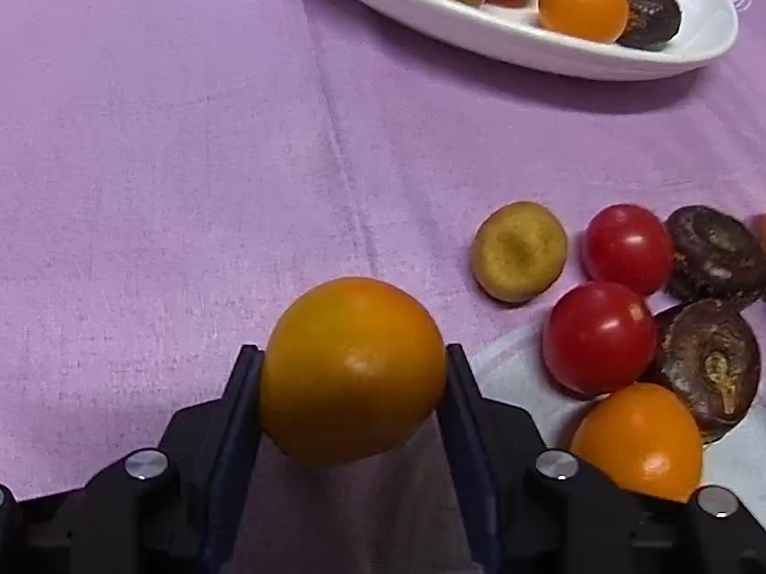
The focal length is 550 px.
How wide is the small orange fruit at pixel <354, 367> where the fingers would close on it? 3.6 cm
From where this photo was taken, how far away is the small orange fruit at pixel <354, 367>? 9.6 cm
